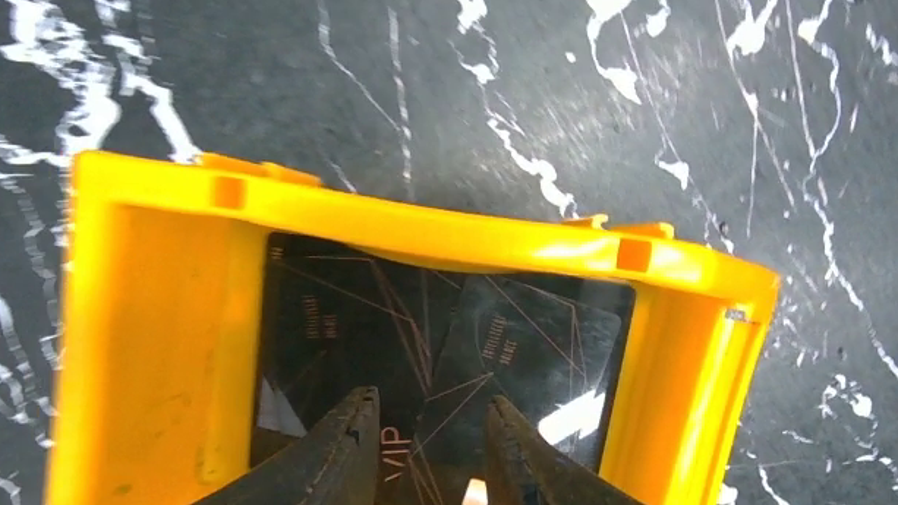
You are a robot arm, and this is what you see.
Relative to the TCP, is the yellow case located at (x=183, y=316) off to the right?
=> nope
